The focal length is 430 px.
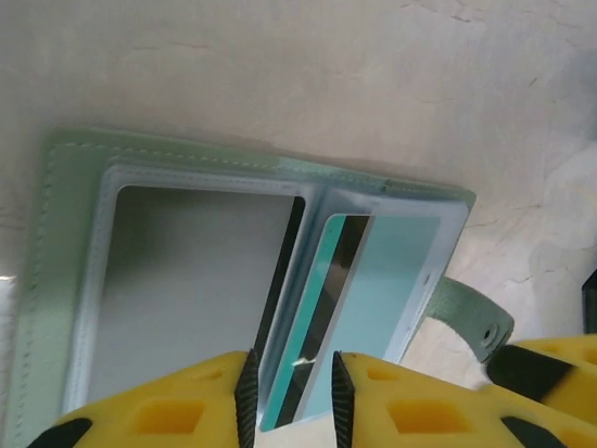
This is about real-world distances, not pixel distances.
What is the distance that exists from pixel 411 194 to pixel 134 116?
0.100 meters

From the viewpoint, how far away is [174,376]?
7.6 cm

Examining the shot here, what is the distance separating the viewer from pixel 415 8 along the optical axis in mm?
124

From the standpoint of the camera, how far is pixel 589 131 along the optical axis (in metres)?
0.218

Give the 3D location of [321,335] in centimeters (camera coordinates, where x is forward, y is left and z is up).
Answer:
(15.0, -0.8, -3.9)

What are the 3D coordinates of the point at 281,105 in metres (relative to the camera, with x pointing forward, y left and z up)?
(0.114, 0.005, 0.032)

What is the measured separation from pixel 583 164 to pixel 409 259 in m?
0.139

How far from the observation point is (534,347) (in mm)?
140

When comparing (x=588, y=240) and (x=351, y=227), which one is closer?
(x=351, y=227)

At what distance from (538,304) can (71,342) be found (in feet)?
0.920

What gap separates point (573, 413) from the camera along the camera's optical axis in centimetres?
13.3

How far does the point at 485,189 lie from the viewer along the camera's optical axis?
18.7 centimetres

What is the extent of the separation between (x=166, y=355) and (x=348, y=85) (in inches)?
3.82

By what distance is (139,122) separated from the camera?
0.314 ft

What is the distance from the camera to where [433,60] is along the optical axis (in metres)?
0.137

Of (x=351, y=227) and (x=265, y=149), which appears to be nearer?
(x=265, y=149)

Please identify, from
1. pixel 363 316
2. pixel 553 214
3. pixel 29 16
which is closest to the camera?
pixel 29 16

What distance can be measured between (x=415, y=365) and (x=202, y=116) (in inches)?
6.93

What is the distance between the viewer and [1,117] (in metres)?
0.081

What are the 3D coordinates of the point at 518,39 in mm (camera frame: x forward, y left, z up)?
(155, -81, 68)

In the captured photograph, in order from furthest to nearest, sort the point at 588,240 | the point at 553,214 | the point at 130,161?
1. the point at 588,240
2. the point at 553,214
3. the point at 130,161

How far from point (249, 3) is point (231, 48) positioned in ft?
0.035
